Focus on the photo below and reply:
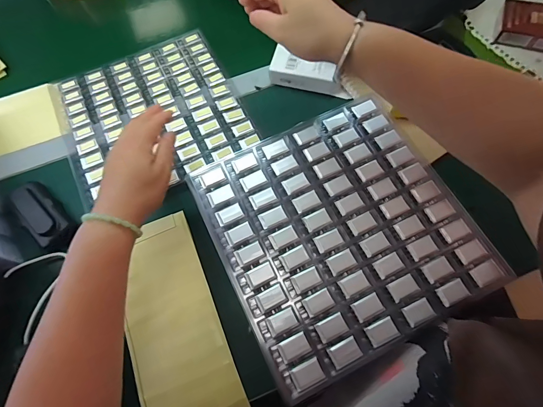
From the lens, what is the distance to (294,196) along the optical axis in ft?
1.26

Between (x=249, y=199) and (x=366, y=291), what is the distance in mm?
164

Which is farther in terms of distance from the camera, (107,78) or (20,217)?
(107,78)

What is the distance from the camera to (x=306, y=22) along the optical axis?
295 millimetres

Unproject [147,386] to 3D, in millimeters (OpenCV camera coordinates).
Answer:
(-138, 205, 364)

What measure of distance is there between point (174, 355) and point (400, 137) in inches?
14.74

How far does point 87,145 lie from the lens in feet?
1.57

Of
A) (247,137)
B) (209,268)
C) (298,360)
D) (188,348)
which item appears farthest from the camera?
(247,137)

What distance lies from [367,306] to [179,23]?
59.7 cm

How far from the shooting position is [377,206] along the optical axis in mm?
374

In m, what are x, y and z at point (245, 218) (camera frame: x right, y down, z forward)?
(-0.029, 0.017, 0.375)

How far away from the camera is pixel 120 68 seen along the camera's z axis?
536 millimetres

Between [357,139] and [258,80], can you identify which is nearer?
[357,139]

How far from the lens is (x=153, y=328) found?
380 millimetres

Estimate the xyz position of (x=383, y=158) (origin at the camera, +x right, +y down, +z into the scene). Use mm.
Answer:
(135, -54, 395)

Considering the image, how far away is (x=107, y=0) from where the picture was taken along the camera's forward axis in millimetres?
628

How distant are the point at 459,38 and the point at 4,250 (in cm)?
65.7

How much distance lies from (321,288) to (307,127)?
7.97 inches

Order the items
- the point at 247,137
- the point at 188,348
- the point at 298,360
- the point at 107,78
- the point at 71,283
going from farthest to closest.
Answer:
the point at 107,78
the point at 247,137
the point at 188,348
the point at 298,360
the point at 71,283

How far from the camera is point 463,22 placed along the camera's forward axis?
0.45 metres

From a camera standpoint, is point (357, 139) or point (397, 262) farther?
point (357, 139)

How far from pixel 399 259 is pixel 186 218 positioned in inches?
10.54

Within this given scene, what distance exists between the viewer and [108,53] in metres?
0.60
